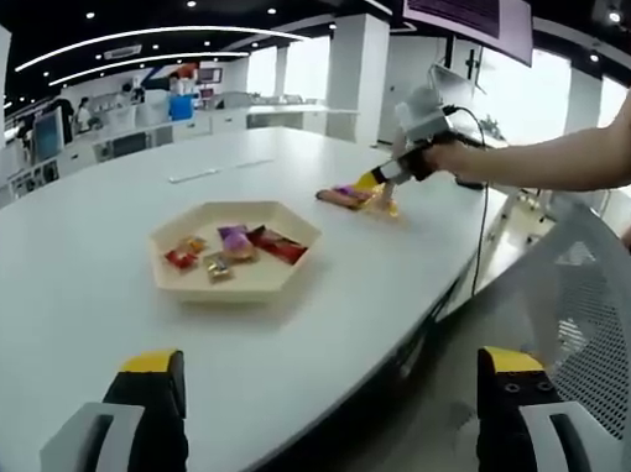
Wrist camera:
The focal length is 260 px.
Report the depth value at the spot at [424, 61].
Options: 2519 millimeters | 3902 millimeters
3902 millimeters
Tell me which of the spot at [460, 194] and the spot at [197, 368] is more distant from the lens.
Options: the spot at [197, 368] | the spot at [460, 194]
the spot at [460, 194]
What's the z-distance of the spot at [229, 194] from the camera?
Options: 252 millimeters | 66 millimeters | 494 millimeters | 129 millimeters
494 millimeters
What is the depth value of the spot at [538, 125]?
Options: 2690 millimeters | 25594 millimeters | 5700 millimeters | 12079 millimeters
2690 millimeters
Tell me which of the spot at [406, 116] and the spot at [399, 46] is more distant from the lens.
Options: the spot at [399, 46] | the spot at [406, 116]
the spot at [399, 46]
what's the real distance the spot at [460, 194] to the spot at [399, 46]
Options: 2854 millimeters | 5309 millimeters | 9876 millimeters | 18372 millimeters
5309 millimeters
